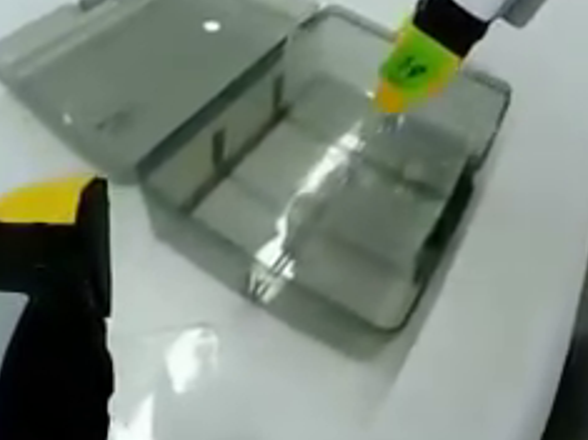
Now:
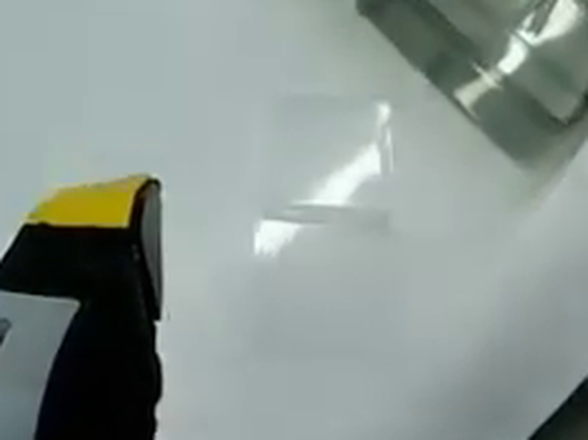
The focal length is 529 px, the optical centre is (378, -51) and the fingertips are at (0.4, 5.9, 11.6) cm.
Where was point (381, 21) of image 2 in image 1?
[180, 245]
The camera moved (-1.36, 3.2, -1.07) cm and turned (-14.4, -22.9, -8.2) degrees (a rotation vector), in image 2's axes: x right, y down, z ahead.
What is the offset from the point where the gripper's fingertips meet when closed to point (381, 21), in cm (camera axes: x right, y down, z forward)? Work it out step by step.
Same point in image 1: (180, 245)
Lens distortion: too large to triangulate
Depth: about 23.7 cm
Right of the camera = (x - centre x) * depth / focal length = (381 - 378) * 23.7 / 529 = 0.1 cm
Down from the camera = (y - centre y) * depth / focal length = (21 - (-51)) * 23.7 / 529 = 3.2 cm
Offset = (right, down, depth) - fingertips = (0.1, 3.2, 23.7) - (0.4, 5.9, 11.6) = (-0.3, -2.7, 12.1) cm
Would closing now pinch that exact spot? no
